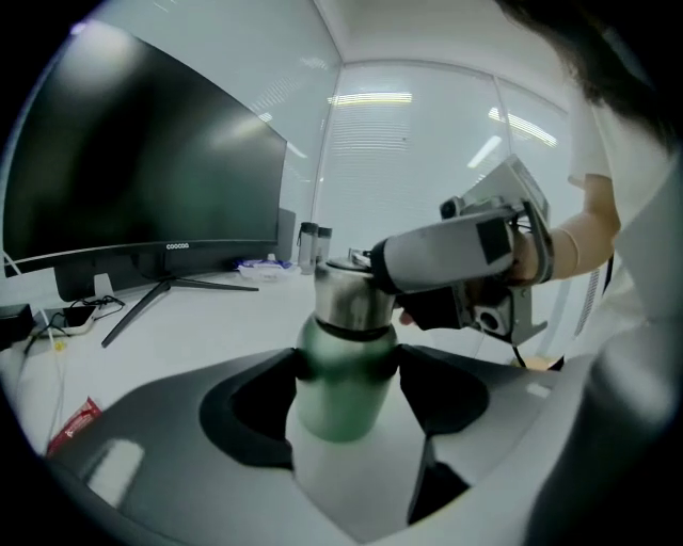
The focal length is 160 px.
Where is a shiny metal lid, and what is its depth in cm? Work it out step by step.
Location: (349, 302)
Opposite edges: (316, 294), (388, 294)
Span in pixels = 388 − 316 = 72 px
Real span ≈ 2.6 cm
Depth = focal length × real span / span in pixels = 160 × 2.6 / 72 = 5.8 cm
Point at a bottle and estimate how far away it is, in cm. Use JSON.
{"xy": [347, 340], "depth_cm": 5.3}
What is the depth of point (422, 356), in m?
0.052
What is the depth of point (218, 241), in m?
0.295
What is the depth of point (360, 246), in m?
0.912
